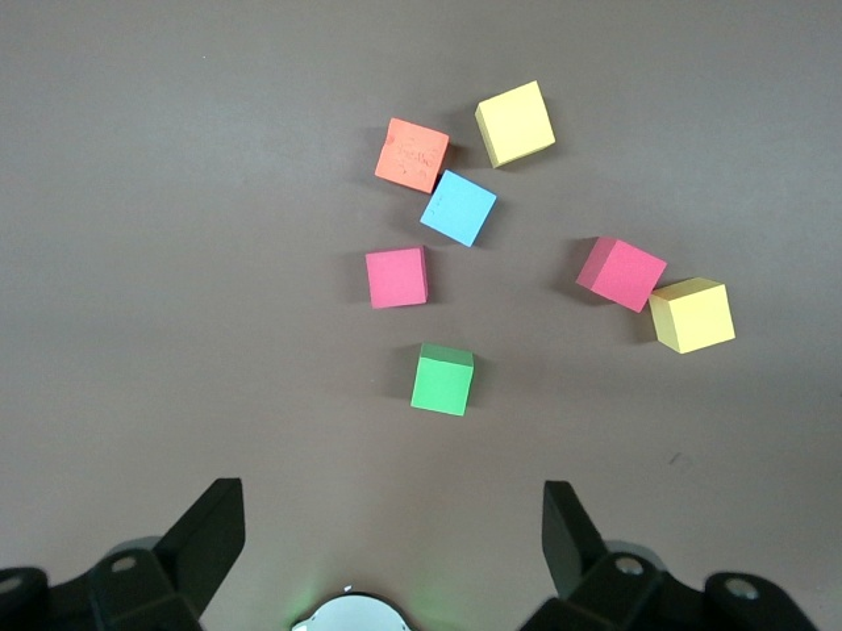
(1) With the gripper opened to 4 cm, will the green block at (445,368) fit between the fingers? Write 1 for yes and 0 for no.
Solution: 0
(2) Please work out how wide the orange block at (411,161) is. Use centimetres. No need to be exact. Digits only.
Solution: 6
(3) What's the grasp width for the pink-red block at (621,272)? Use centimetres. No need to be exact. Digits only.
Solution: 8
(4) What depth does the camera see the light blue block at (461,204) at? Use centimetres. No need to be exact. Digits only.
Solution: 53
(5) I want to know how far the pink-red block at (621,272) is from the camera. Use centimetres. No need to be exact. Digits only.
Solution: 54
